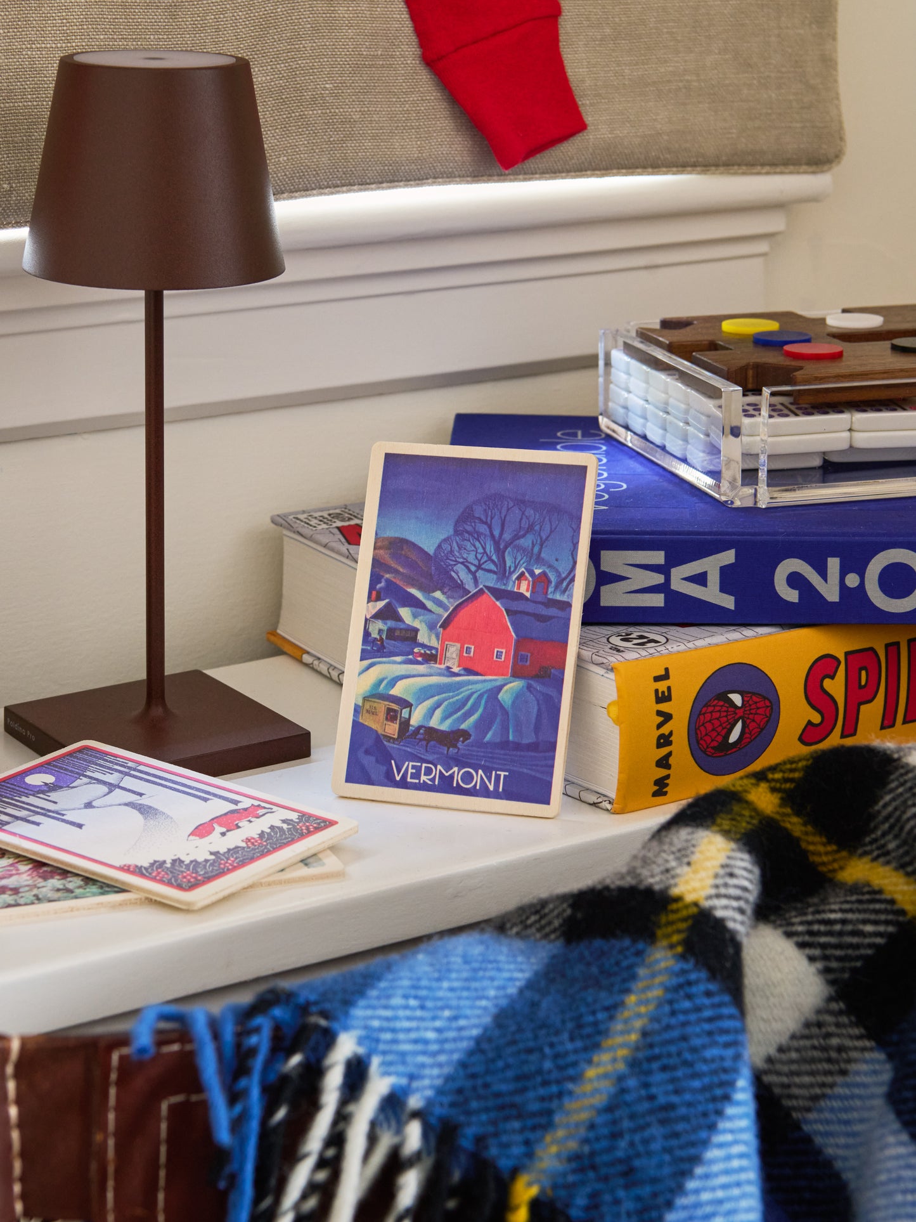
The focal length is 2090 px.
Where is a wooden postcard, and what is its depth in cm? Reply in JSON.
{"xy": [464, 627], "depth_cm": 90.4}
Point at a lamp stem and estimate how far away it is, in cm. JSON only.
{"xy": [154, 505], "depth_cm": 92.0}
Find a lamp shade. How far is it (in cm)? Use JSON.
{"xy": [154, 175], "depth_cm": 83.2}
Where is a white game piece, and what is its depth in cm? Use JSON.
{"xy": [797, 442], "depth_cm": 94.5}
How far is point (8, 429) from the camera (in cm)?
99.1
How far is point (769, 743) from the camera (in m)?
0.911
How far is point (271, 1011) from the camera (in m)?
0.655
